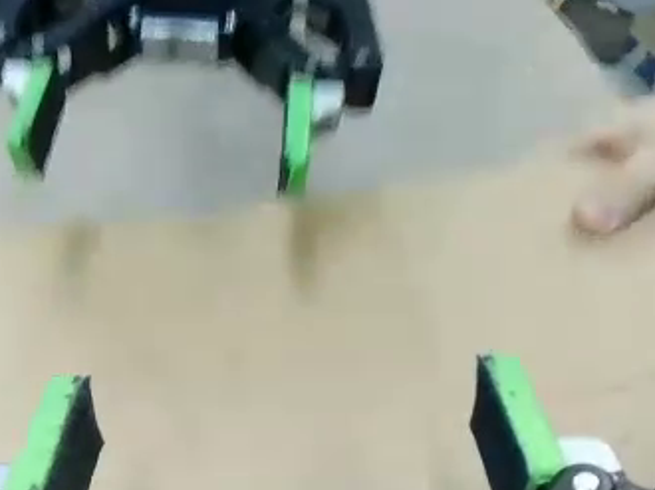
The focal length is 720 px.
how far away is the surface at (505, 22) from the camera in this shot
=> Around 59.7 cm
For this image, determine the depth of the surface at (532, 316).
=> Around 28.9 cm
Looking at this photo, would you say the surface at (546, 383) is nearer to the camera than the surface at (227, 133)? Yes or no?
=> Yes
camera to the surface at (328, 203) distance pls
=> Around 32.8 cm
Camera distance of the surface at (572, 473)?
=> Around 10.6 cm
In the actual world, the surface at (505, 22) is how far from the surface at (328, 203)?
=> Around 35.5 cm
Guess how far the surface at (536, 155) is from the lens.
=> Around 46.6 cm
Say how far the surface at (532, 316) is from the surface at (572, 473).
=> Around 18.9 cm
